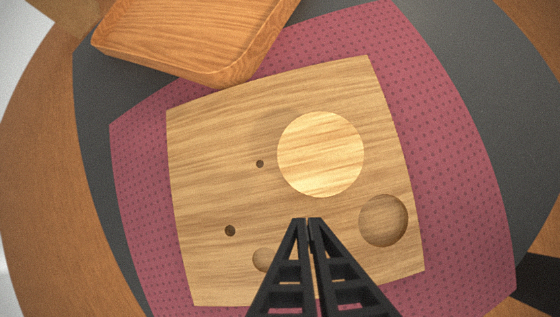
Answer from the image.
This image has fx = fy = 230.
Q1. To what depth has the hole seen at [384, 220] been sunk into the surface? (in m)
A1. 0.009

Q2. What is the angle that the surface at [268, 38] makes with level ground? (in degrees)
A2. 90

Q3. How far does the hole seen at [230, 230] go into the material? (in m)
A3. 0.008

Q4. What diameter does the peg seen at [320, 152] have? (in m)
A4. 0.049

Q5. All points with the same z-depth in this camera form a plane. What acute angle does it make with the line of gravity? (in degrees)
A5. 76

